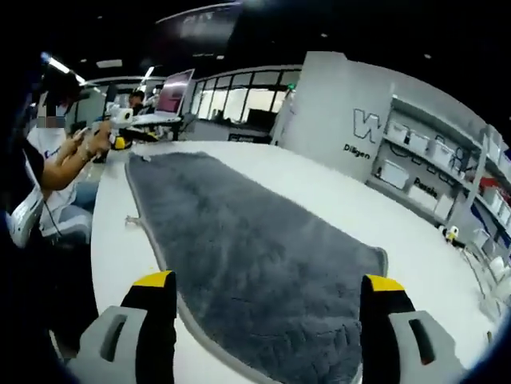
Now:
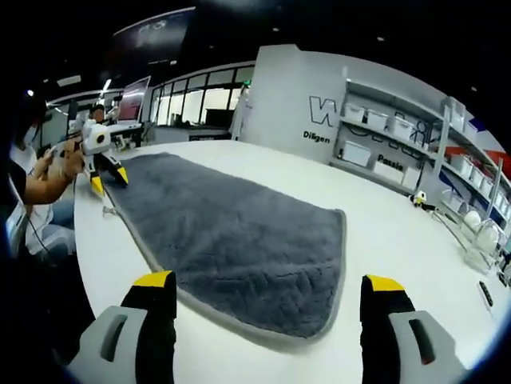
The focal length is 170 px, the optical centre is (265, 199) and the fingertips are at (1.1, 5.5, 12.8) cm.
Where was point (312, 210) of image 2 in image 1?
[355, 246]
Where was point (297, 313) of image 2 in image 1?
[327, 371]
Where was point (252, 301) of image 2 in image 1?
[286, 357]
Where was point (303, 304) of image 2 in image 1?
[336, 362]
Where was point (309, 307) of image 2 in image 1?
[340, 365]
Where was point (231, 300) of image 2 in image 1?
[262, 355]
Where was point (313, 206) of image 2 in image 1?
[357, 242]
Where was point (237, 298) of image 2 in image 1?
[269, 353]
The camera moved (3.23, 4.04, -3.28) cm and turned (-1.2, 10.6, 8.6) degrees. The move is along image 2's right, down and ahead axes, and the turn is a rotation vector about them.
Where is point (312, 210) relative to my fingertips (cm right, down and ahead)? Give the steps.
Same point in image 1: (355, 246)
Lens distortion: too large to triangulate
Estimated depth ≈ 35.6 cm
Right of the camera ≈ 10.2 cm
Down from the camera ≈ 2.2 cm
From the fingertips = (right, down, depth) - fingertips = (10.2, 2.2, 35.6) - (1.1, 5.5, 12.8) = (9.1, -3.3, 22.8) cm
Would the fingertips close on that exact spot? no
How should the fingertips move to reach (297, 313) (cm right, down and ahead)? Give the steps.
Same point in image 1: (327, 371)
Lens distortion: too large to triangulate
Estimated depth ≈ 13.4 cm
Right of the camera ≈ 3.1 cm
Down from the camera ≈ 10.8 cm
From the fingertips = (right, down, depth) - fingertips = (3.1, 10.8, 13.4) - (1.1, 5.5, 12.8) = (2.0, 5.3, 0.6) cm
Would the fingertips close on that exact spot? no
